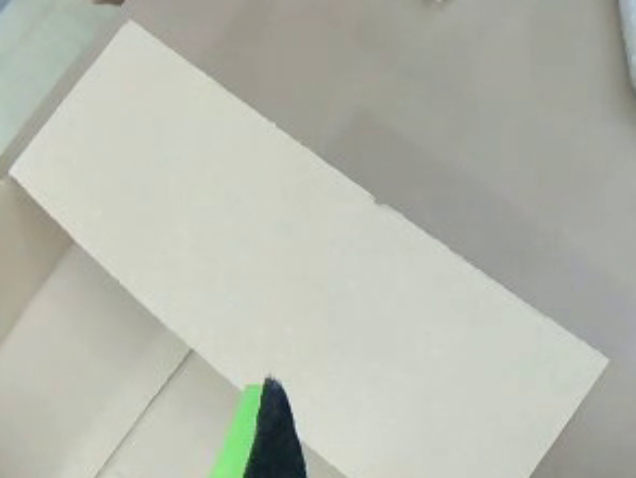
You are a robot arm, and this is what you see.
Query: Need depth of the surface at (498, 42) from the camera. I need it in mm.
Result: 512 millimeters.
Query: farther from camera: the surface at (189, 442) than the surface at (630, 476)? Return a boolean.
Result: True
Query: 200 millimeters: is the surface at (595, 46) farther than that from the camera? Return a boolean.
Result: True
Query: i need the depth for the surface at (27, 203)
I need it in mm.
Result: 496 millimeters.
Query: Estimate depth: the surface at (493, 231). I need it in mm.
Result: 487 millimeters.
